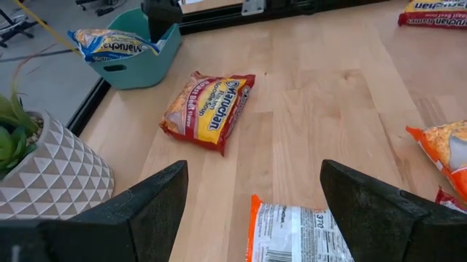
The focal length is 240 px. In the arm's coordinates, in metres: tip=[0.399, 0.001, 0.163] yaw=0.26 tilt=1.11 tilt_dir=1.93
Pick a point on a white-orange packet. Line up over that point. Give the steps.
White-orange packet: pixel (298, 233)
Spot straight below the gripper: (279, 257)
Error right in the image ≈ 0.019 m
Error up in the image ≈ 0.018 m
Image right, in the arm's axes = (cos(yaw), sin(yaw)) = (cos(0.26), sin(0.26)) = (0.966, 0.257)
Image up, in the arm's axes = (-sin(yaw), cos(yaw)) = (-0.257, 0.966)
Move = error right × image right + error up × image up = 0.019 × (0.966, 0.257) + 0.018 × (-0.257, 0.966) = (0.014, 0.022) m
New position = tip + move = (0.399, 0.001) + (0.014, 0.022) = (0.413, 0.023) m
Distance to move = √(0.014² + 0.022²) = 0.026 m
Already lined up (within 0.02 m)? 0.026 ≥ 0.02, so no
